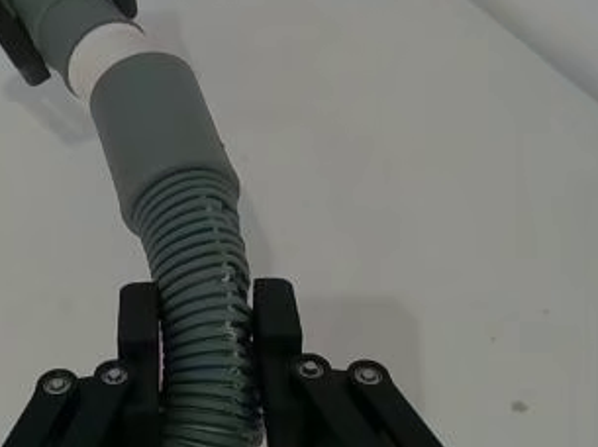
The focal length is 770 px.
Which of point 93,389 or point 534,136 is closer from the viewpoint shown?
point 93,389

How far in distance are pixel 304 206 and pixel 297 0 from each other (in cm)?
15.7

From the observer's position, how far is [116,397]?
14.7 cm

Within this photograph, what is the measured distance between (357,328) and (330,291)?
0.069ft

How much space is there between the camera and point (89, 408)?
14.4cm

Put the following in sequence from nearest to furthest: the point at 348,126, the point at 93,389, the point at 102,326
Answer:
the point at 93,389
the point at 102,326
the point at 348,126

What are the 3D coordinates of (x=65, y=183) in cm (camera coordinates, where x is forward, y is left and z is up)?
(35.4, 11.0, 1.9)

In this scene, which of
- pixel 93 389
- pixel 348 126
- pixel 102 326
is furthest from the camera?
pixel 348 126

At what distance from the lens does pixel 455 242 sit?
35.7cm

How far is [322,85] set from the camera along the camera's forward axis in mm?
416

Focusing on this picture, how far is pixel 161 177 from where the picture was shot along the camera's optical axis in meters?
0.18

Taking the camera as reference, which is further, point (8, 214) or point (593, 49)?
point (593, 49)

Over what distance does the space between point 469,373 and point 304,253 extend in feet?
0.28

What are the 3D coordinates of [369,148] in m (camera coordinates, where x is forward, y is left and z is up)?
(0.390, -0.034, 0.037)

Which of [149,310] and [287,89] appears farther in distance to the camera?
[287,89]

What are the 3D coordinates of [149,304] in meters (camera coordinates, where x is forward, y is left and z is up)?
(0.164, 0.032, -0.018)

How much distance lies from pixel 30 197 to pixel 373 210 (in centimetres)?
16.0

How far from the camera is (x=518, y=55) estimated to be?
441mm

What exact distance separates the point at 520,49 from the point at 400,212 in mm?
141

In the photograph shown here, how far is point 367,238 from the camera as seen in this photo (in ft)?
1.17

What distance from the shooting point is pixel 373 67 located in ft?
1.40

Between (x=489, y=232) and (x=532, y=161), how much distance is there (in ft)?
0.17

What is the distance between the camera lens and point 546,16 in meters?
0.48
